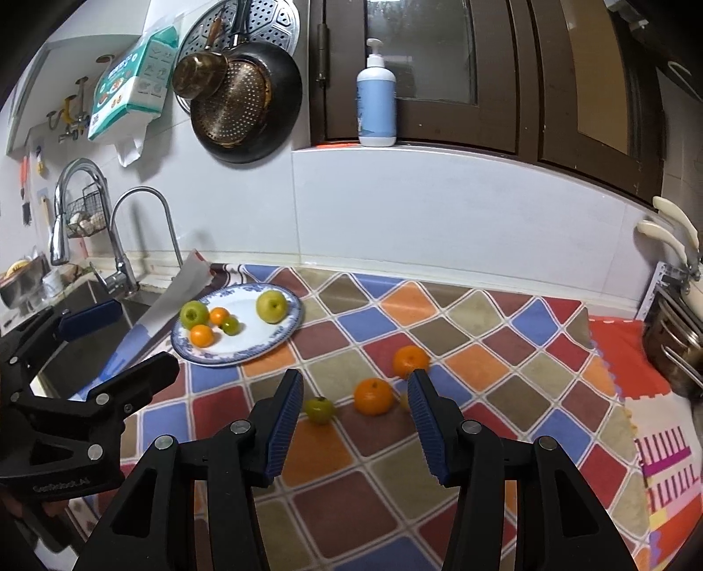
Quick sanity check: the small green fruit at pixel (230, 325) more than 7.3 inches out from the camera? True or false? True
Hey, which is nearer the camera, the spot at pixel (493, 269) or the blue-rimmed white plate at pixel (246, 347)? The blue-rimmed white plate at pixel (246, 347)
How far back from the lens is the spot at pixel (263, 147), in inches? 14.6 inches
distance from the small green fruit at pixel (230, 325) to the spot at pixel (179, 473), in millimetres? 343 millimetres
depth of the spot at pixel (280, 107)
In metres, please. 0.319 metres
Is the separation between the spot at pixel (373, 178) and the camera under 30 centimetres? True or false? False
